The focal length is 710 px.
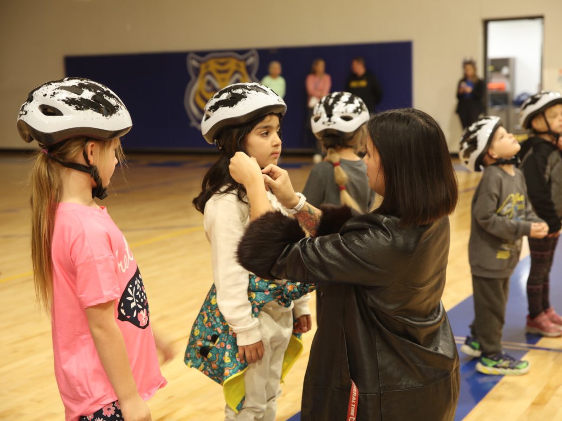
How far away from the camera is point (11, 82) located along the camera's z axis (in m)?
18.6

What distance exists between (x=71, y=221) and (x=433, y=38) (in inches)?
525

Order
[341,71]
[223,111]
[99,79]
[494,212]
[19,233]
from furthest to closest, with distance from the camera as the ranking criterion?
[99,79]
[341,71]
[19,233]
[494,212]
[223,111]

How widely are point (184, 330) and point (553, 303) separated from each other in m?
2.62

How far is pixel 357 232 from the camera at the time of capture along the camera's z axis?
1780 millimetres

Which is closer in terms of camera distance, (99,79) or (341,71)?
(341,71)

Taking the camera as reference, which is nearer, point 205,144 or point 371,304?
point 371,304

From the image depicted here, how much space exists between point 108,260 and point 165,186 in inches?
395

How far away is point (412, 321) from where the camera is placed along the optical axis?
5.97ft

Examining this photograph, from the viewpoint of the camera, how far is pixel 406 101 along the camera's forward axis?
47.7 ft

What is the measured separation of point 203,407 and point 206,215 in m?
1.51

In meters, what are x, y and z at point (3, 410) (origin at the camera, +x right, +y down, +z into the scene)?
(-1.40, 1.01, 3.59)

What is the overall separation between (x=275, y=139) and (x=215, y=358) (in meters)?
0.79

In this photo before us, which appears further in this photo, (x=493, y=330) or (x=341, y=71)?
(x=341, y=71)

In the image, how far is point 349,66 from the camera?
590 inches

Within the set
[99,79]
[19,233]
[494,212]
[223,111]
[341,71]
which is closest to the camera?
[223,111]

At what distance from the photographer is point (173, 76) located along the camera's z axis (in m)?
16.8

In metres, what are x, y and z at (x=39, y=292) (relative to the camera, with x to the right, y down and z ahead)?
(-0.71, 0.24, 2.10)

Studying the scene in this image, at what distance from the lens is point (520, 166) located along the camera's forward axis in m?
4.37

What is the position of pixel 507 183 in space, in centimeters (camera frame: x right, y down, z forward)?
(122, -15, 381)

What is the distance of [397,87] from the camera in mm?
14639

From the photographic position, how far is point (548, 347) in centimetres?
425

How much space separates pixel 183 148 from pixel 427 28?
6.36 m
